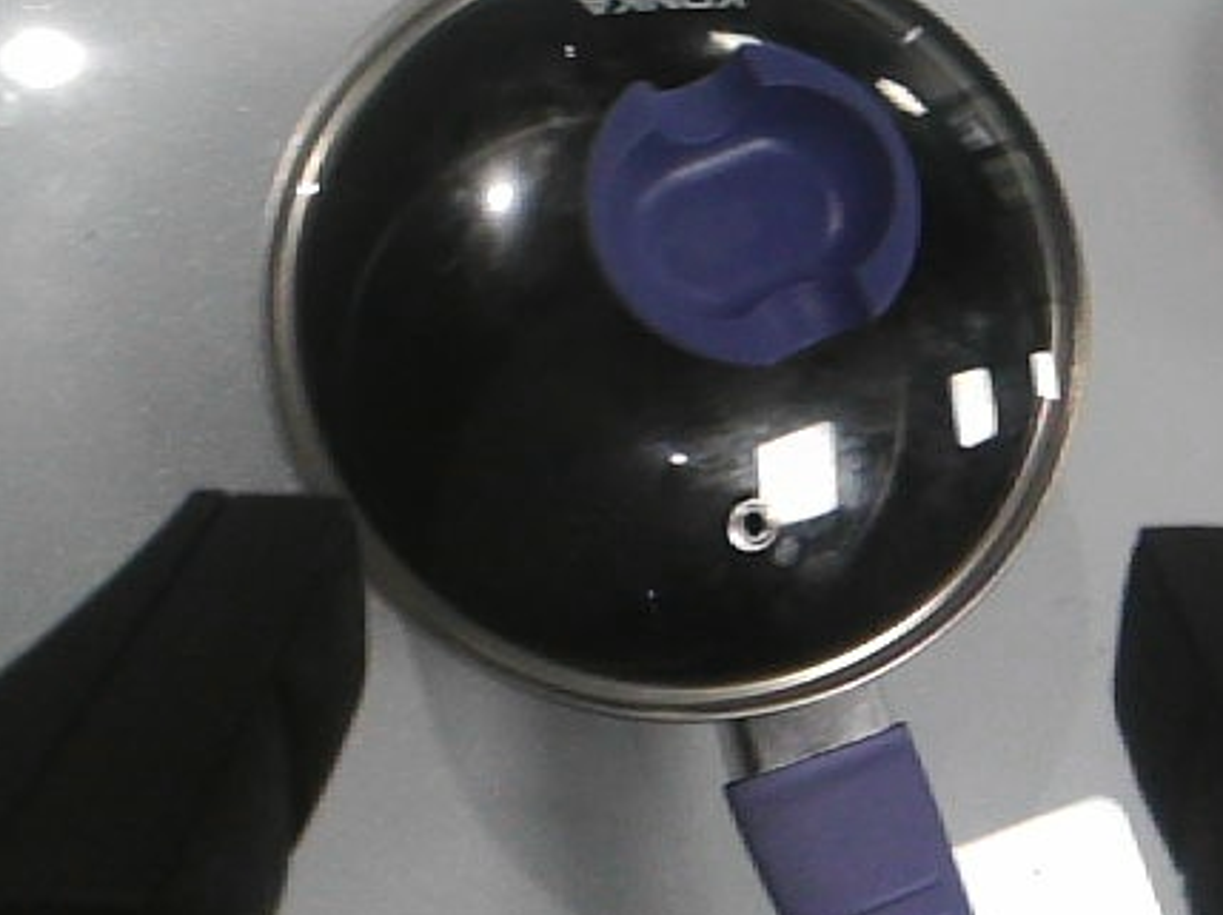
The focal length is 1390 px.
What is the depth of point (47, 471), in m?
0.334
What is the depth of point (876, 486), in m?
0.283
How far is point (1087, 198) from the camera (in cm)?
42.5
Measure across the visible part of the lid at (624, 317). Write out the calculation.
Actual size ≈ 17.2 cm
Opposite edges: (272, 317), (1081, 317)
Size in the image = 1081 - 272 = 809 px
